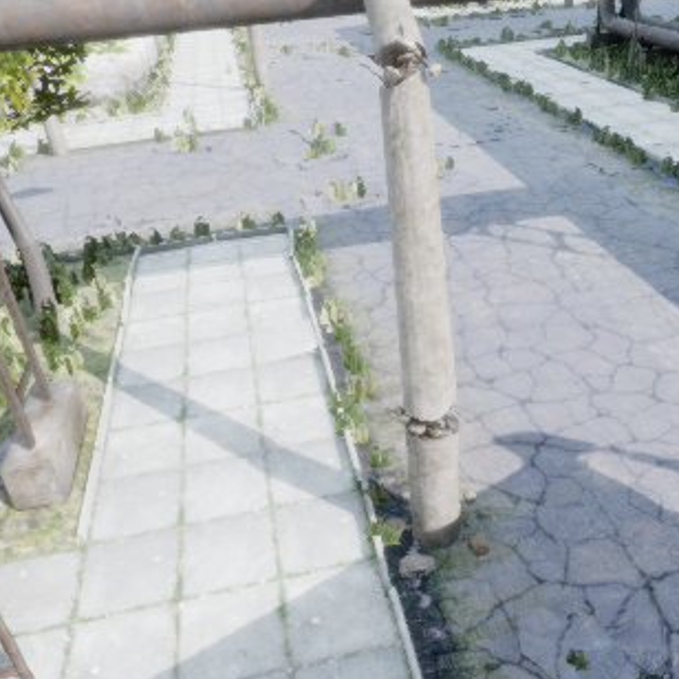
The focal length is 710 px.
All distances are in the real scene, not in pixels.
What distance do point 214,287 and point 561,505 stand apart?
7510 millimetres

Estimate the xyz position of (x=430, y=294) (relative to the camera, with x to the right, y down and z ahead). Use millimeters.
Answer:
(794, -393, 6018)

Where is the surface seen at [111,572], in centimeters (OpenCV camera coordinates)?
(-234, 239, 741)

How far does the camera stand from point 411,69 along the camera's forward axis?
213 inches

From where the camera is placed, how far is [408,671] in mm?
6097

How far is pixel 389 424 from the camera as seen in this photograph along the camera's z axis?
9.00m

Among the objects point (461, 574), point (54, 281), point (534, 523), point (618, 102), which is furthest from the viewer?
point (618, 102)

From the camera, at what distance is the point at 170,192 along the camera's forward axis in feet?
57.6

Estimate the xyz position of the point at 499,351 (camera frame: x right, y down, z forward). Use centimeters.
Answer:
(234, 17, 1018)

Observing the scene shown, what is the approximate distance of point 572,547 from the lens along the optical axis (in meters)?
7.03

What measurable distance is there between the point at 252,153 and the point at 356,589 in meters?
15.3

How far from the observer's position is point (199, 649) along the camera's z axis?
651 centimetres

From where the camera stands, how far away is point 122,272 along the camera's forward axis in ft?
45.2

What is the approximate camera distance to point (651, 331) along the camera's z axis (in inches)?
403

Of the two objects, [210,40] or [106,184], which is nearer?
[106,184]

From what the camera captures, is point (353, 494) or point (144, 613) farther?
point (353, 494)

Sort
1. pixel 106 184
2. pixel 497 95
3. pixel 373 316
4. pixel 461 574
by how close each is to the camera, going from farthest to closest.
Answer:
pixel 497 95
pixel 106 184
pixel 373 316
pixel 461 574

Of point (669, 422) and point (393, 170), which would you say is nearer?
point (393, 170)

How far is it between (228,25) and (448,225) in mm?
8587

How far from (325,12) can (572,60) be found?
2387 centimetres

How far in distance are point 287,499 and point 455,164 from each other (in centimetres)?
1188

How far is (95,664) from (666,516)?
5.77 m

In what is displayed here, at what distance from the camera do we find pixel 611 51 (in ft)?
85.7
